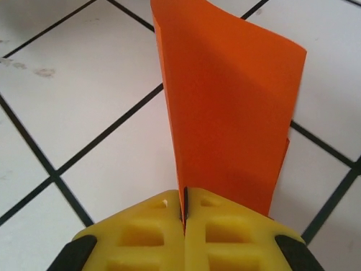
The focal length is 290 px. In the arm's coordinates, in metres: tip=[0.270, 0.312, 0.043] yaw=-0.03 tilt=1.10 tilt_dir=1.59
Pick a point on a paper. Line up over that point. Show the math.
Paper: pixel (229, 98)
Spot straight below the gripper: (193, 228)
Error right in the image ≈ 0.022 m
Error up in the image ≈ 0.062 m
Image right, in the arm's axes = (cos(yaw), sin(yaw)) = (cos(-0.03), sin(-0.03)) = (1.000, -0.030)
Image up, in the arm's axes = (-sin(yaw), cos(yaw)) = (0.030, 1.000)
Move = error right × image right + error up × image up = 0.022 × (1.000, -0.030) + 0.062 × (0.030, 1.000) = (0.024, 0.061) m
New position = tip + move = (0.270, 0.312) + (0.024, 0.061) = (0.294, 0.373) m
Length of the move = √(0.024² + 0.061²) = 0.066 m
Already lined up (within 0.02 m)? 0.066 ≥ 0.02, so no
